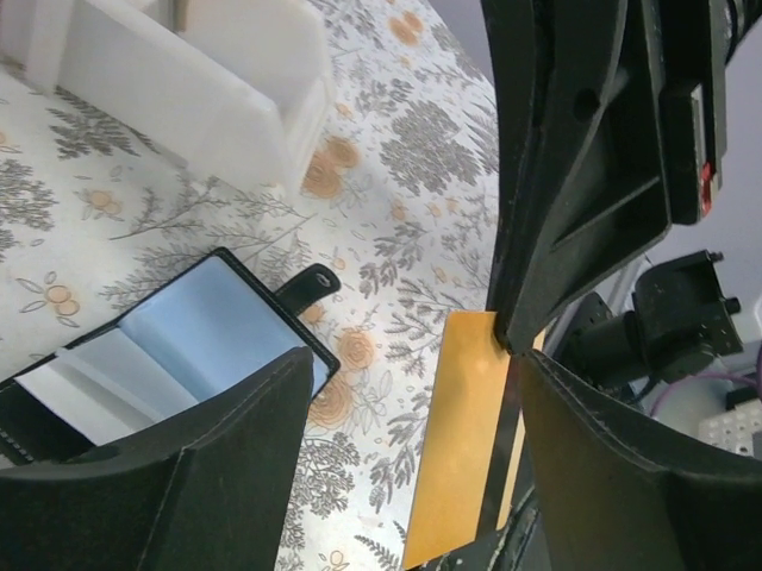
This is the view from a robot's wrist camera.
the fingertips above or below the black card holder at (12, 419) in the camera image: above
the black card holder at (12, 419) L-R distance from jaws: left: 148 millimeters
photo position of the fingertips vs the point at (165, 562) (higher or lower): higher
